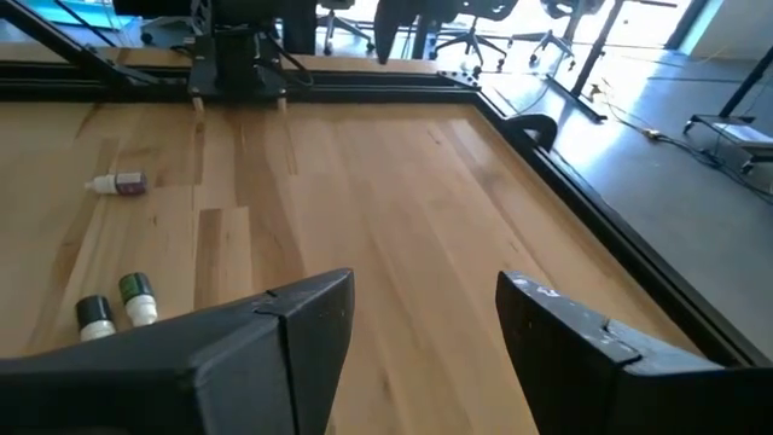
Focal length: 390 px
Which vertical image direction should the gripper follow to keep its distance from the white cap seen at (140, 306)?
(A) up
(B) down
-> (A) up
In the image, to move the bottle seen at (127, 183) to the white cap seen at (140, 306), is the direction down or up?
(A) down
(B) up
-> (A) down
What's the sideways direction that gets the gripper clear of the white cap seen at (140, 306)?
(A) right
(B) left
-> (A) right
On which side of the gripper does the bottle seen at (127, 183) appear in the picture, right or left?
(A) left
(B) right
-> (A) left
